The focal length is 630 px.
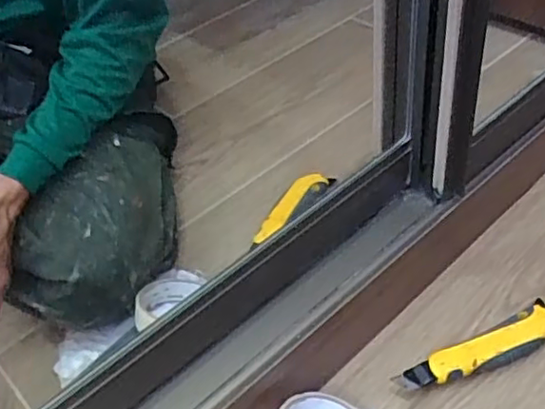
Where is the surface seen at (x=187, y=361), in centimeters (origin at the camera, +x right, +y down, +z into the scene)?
(-6.9, 12.9, 52.1)

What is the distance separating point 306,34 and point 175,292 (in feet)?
2.115

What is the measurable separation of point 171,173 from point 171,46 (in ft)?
1.287

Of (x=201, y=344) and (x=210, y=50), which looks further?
(x=210, y=50)

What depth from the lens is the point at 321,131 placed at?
3.030ft

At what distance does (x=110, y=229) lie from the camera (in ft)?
2.053

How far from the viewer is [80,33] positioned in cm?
67.4

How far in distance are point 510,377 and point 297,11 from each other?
0.844 meters

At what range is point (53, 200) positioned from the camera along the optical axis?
640mm

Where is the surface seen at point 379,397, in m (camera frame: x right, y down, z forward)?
(0.102, 0.183, 0.605)

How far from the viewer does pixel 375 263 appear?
0.580 metres

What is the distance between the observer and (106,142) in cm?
69.1

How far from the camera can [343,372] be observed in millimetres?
622

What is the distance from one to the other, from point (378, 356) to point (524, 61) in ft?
2.084

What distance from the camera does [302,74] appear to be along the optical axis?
1064 mm

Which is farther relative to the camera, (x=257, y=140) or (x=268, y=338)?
(x=257, y=140)

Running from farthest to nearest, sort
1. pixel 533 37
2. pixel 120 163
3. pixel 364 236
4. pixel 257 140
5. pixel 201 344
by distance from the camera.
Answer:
pixel 533 37, pixel 257 140, pixel 120 163, pixel 364 236, pixel 201 344

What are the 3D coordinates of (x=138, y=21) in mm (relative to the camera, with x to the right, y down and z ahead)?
(-148, -202, 695)

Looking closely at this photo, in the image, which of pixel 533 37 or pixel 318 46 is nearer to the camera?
pixel 533 37

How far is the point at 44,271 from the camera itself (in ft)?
2.009

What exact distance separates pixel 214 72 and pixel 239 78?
0.045m

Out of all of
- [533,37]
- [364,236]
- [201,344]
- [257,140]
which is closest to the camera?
[201,344]

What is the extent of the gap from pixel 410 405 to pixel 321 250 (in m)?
0.164
